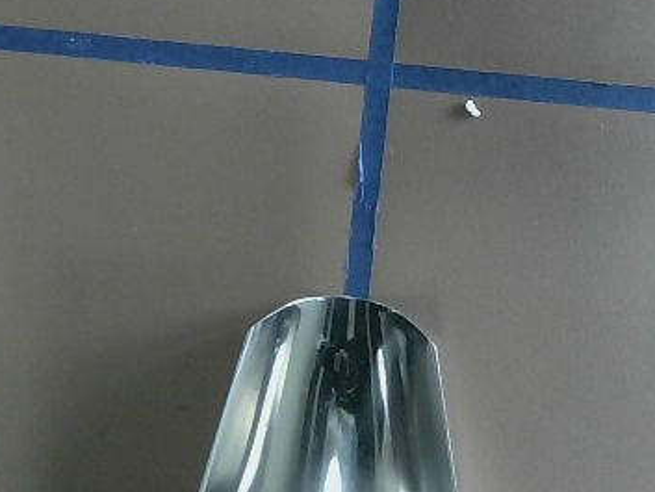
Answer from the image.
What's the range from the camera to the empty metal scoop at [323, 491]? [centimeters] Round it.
32
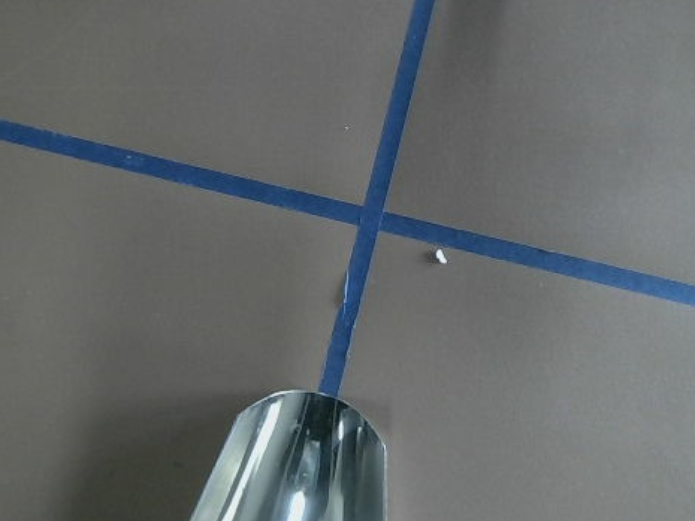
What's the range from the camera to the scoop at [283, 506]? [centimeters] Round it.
32
